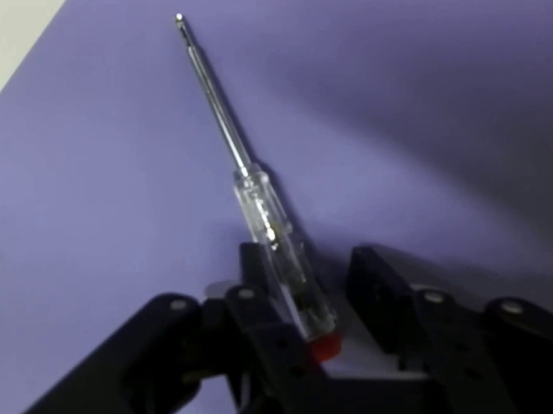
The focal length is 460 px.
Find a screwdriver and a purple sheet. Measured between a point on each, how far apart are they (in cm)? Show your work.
Screwdriver: pixel (298, 299), depth ≈ 16.5 cm
Purple sheet: pixel (429, 107), depth ≈ 16.6 cm
Offset across the image ≈ 8.4 cm
Depth offset = 16.6 − 16.5 = 0.1 cm
Total distance = √(offset across the image² + depth offset²) = √(8.4² + 0.1²) = 8.4 cm
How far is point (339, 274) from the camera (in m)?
0.175
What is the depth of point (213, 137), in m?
0.178
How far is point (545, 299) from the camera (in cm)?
16.4
